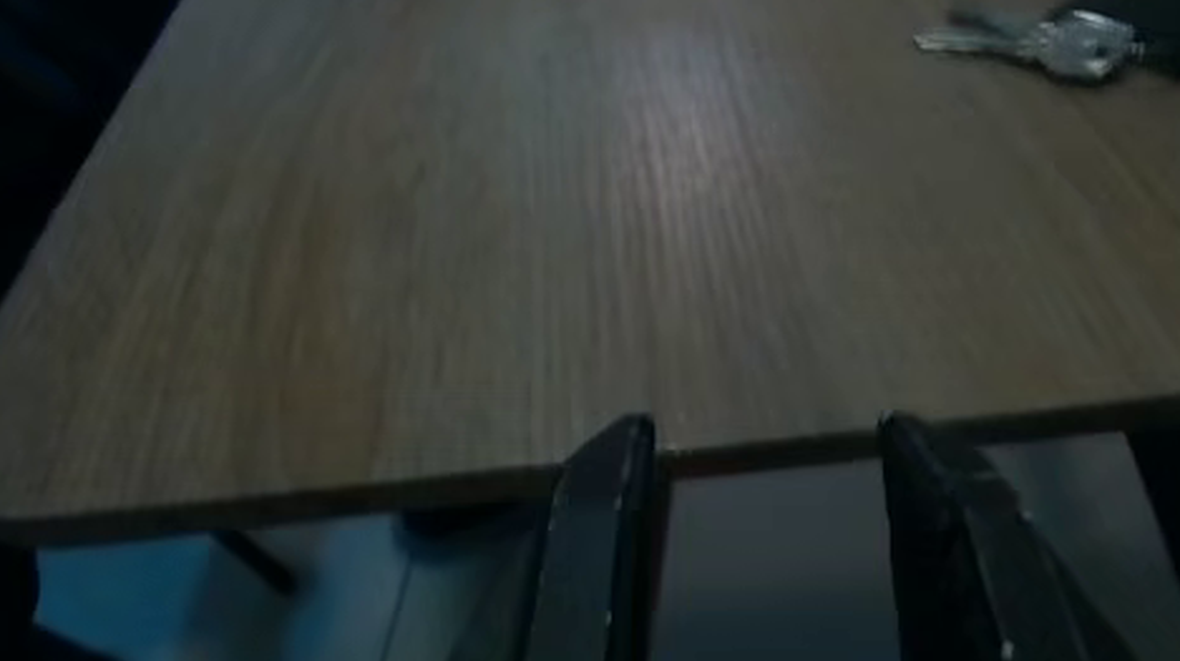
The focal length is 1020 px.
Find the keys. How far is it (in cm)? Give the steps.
Position in the image: (1042, 41)
Edges: (919, 47), (1143, 47)
Apparent size = 1143 - 919 = 224 px
Physical size ≈ 6.0 cm
Distance from the camera = focal length · physical size / apparent size = 1020 · 6.0 / 224 = 27.3 cm
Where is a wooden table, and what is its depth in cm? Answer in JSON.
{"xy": [517, 227], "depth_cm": 23.2}
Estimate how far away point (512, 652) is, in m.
0.072
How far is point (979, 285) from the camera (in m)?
0.208
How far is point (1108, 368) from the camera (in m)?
0.187
